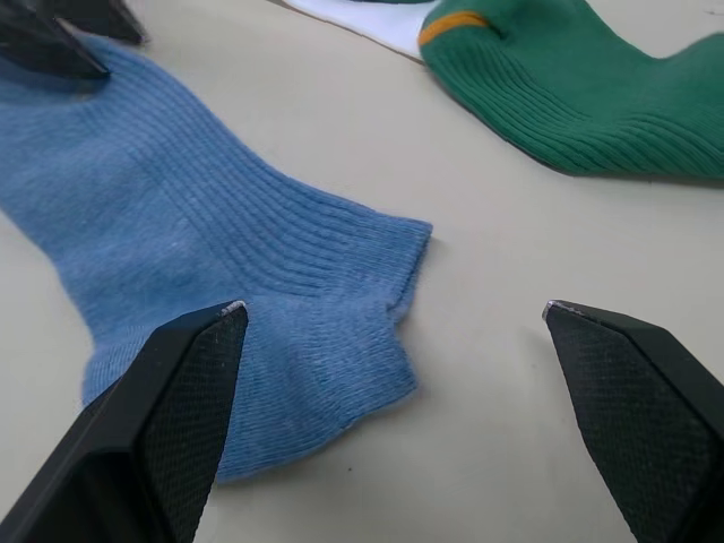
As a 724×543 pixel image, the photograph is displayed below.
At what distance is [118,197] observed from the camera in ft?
0.49

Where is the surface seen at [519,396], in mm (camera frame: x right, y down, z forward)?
(38, 31, 108)

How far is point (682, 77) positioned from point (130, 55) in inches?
8.24

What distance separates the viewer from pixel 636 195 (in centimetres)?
14.4

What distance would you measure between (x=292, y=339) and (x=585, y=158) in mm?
112

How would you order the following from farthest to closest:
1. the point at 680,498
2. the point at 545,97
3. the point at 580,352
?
the point at 545,97 → the point at 580,352 → the point at 680,498

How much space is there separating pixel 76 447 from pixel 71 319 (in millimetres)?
87

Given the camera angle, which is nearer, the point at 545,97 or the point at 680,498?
the point at 680,498

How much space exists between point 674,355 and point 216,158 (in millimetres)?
142

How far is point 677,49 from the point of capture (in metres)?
0.19

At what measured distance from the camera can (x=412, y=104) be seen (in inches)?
6.87

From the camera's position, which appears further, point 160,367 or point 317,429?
point 317,429

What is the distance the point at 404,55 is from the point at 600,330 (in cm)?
15.6

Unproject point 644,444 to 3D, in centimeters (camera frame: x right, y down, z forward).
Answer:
(4.3, 2.7, 6.8)

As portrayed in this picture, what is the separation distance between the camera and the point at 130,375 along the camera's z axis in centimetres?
6.4

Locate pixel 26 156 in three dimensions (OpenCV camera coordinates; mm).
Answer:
(-119, -40, 154)

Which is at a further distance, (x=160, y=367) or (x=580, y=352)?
(x=580, y=352)

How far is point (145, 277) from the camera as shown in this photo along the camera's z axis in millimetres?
128

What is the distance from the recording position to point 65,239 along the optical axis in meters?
0.14

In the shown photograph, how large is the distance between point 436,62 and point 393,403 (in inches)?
5.43

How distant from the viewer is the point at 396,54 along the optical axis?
7.61 inches

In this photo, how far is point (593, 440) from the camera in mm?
82

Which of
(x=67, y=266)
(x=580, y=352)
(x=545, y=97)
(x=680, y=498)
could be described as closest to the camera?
(x=680, y=498)
